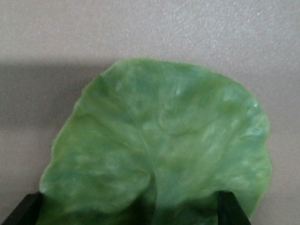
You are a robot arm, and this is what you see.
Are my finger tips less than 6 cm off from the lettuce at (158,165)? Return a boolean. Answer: true
